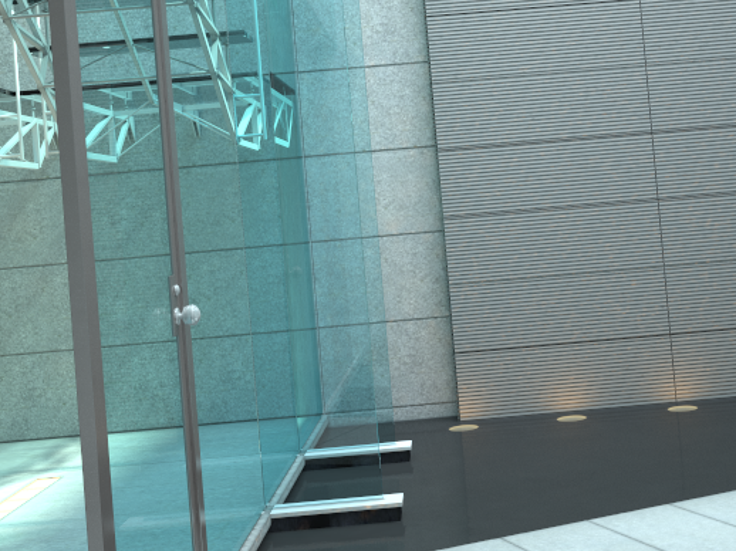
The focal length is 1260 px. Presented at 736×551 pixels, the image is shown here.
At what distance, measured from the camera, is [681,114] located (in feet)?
18.6

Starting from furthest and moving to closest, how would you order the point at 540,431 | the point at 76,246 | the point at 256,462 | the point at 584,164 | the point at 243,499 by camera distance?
the point at 584,164
the point at 540,431
the point at 256,462
the point at 243,499
the point at 76,246

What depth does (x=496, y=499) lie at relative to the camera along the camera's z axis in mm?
4220

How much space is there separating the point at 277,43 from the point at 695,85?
241cm

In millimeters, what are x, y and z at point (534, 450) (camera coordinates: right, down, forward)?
(654, 682, 4958)

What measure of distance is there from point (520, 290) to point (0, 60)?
8.77 ft

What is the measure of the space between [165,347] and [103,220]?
0.53 m

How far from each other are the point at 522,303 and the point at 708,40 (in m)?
1.49

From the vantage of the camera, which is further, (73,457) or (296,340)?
(73,457)

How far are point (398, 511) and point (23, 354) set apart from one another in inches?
106

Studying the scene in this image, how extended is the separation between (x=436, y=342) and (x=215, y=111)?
249 cm

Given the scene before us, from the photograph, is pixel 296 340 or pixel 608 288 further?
pixel 608 288

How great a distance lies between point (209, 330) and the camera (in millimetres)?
3444

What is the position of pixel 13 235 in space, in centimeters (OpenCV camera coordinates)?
(-166, -20, 606)

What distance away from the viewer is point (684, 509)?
3.59 metres

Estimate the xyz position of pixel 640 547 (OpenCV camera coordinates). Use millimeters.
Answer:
(699, 696, 3258)

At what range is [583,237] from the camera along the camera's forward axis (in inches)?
225

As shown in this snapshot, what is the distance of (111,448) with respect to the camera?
245 cm

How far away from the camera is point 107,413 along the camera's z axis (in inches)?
95.9

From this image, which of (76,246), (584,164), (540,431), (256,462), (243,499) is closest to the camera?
(76,246)

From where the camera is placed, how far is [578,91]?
18.7ft

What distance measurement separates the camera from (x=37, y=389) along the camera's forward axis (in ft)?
20.0

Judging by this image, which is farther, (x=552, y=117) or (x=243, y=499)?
(x=552, y=117)
